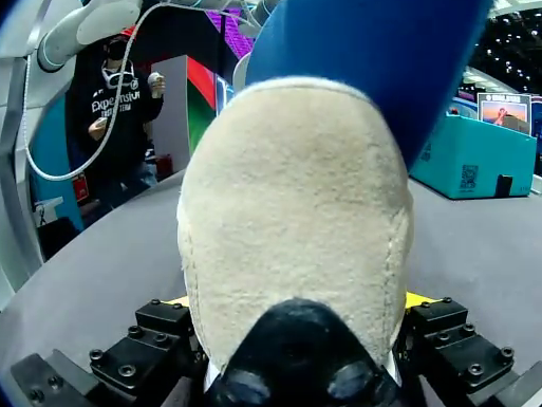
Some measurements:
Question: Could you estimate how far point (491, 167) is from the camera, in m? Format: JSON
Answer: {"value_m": 0.243}

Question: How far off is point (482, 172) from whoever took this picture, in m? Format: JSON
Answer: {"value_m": 0.251}

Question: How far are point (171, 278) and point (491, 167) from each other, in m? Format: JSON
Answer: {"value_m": 0.492}

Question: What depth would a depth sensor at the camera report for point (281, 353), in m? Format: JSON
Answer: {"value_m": 0.044}

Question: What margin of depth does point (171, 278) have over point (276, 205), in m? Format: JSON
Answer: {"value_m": 0.120}

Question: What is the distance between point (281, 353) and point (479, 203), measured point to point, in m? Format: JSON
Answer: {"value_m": 0.402}

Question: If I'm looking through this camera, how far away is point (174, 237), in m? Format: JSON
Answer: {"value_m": 0.245}

